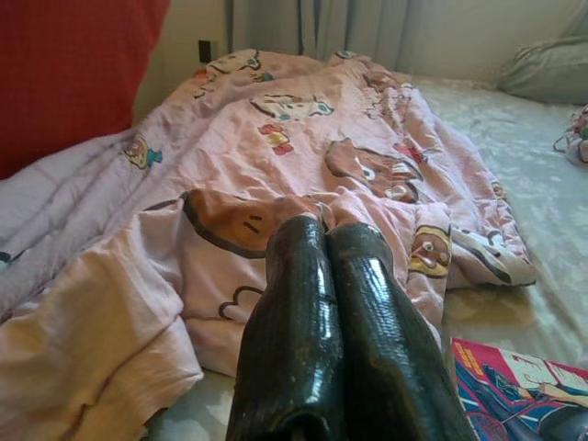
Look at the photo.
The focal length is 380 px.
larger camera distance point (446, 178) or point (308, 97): Point (308, 97)
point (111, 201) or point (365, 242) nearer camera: Point (365, 242)
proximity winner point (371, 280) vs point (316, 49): Point (371, 280)
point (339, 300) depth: 2.7 in
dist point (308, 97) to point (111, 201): 24.4 in
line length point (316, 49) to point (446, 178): 36.1 in
